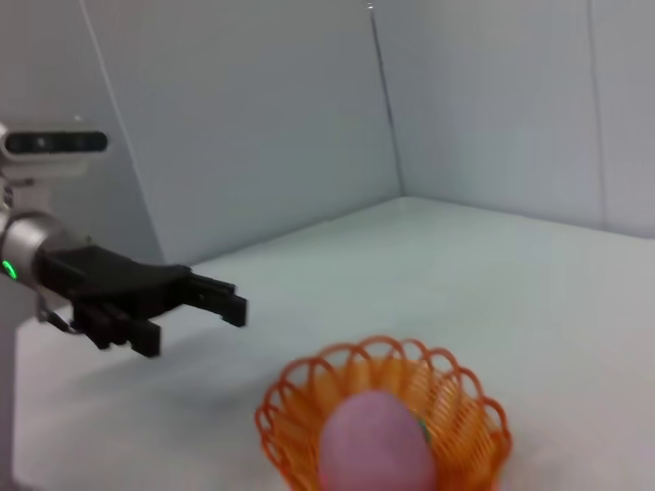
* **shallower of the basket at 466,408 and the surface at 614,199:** The basket at 466,408
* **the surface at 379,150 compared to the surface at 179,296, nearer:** The surface at 179,296
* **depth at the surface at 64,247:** 470 millimeters
